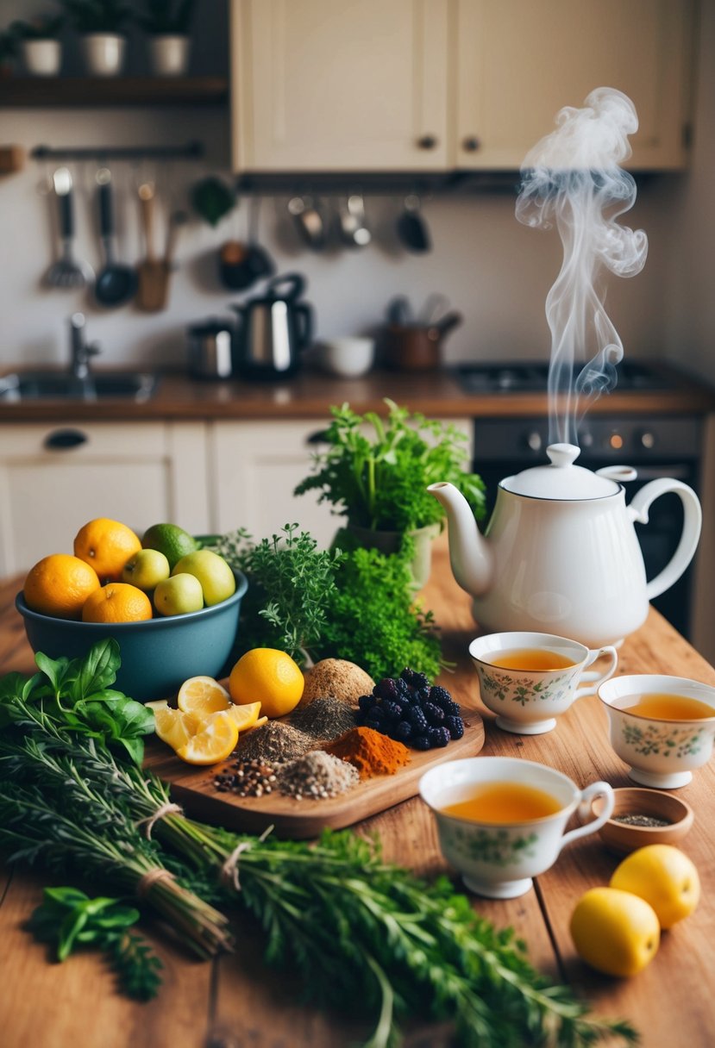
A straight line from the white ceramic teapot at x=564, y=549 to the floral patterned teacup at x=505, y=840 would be 0.38m long.
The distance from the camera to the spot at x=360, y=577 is 1.42m.
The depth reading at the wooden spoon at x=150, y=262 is 2.80m.
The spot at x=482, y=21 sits 2.47m from the camera.
